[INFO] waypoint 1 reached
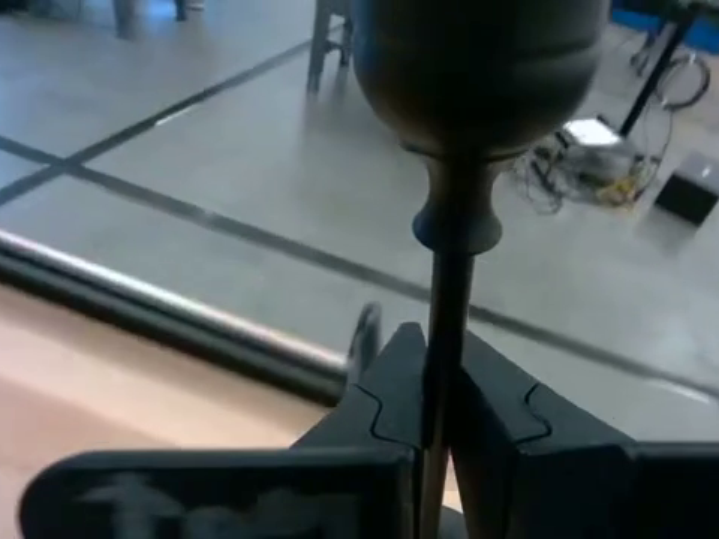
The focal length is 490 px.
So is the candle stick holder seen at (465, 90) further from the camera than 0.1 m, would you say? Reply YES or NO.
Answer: NO.
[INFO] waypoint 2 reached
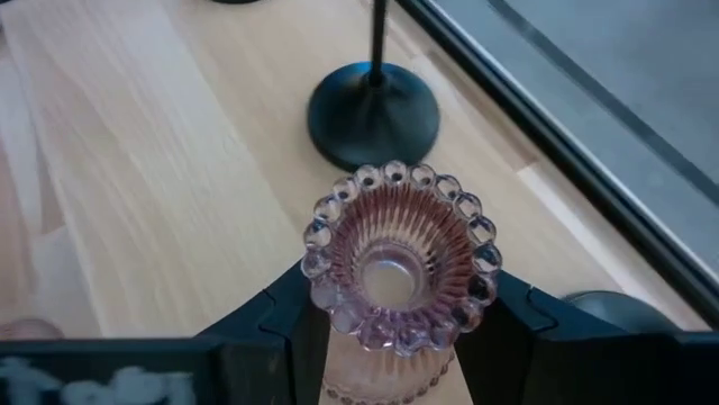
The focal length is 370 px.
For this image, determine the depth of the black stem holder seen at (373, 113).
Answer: From the lens, the black stem holder seen at (373, 113) is about 0.17 m away.
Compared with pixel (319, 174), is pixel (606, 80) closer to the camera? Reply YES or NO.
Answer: NO.
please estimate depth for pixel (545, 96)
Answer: The distance between the lens and pixel (545, 96) is 1.47 m.
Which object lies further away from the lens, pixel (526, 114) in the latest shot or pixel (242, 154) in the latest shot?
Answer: Checking pixel (526, 114) in the latest shot against pixel (242, 154) in the latest shot, the farther from the camera turns out to be pixel (526, 114) in the latest shot.
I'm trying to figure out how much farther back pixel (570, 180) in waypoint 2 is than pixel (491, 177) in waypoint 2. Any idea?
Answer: The depth offset of pixel (570, 180) in waypoint 2 relative to pixel (491, 177) in waypoint 2 is 0.16 m.
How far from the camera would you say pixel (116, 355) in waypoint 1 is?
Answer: Pixel (116, 355) in waypoint 1 sits 0.29 m from the camera.
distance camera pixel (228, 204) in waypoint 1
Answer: The depth of pixel (228, 204) in waypoint 1 is 1.87 m.
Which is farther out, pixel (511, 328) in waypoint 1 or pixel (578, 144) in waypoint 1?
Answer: Comparing pixel (578, 144) in waypoint 1 and pixel (511, 328) in waypoint 1, the more distant object is pixel (578, 144) in waypoint 1.
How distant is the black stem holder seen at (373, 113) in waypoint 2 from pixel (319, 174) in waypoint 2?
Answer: distance from pixel (319, 174) in waypoint 2 to the black stem holder seen at (373, 113) in waypoint 2 is roughly 0.04 m
